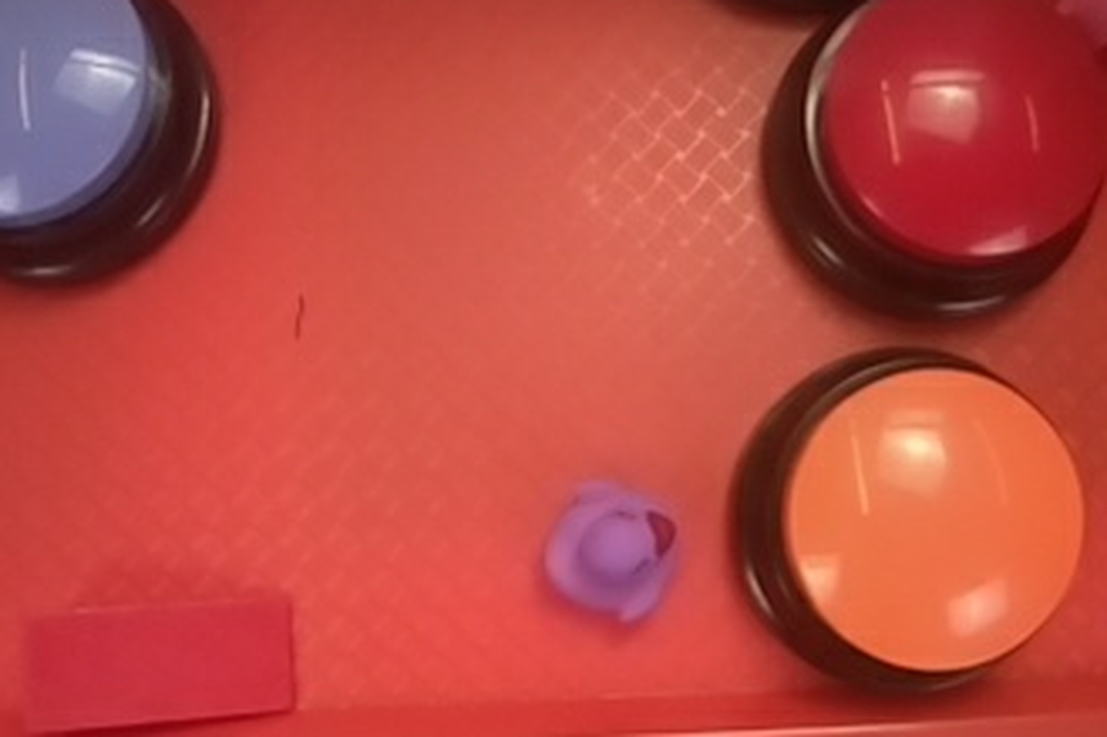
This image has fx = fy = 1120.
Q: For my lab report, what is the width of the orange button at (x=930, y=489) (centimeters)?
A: 7.1 cm
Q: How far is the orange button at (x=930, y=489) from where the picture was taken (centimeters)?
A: 25.7 cm
